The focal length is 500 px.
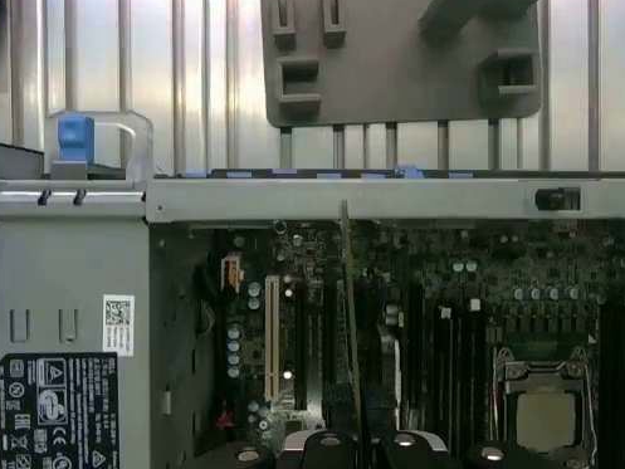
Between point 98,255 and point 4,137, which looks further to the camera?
point 4,137

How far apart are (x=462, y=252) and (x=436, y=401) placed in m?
0.110

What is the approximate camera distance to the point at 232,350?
0.352 metres

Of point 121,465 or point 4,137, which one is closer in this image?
point 121,465

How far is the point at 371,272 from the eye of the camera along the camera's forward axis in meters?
0.358

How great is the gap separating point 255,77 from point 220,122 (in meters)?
0.043

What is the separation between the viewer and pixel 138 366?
21.3cm

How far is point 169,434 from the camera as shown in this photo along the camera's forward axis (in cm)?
24.7

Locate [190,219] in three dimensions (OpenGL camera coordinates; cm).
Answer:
(-4.9, 0.6, -20.4)

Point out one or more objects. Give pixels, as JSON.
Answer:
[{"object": "ram", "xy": [350, 322]}]

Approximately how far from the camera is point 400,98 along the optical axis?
36.5cm

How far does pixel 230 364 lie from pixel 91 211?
0.604ft

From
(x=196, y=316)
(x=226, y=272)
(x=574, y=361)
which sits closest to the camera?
(x=196, y=316)

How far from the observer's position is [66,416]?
0.698ft

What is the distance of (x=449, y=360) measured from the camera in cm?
36.2

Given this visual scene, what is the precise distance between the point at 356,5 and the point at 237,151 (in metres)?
0.139

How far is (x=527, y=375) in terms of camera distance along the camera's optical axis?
0.361m

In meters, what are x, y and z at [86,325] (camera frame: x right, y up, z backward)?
(-0.094, -0.038, -0.211)
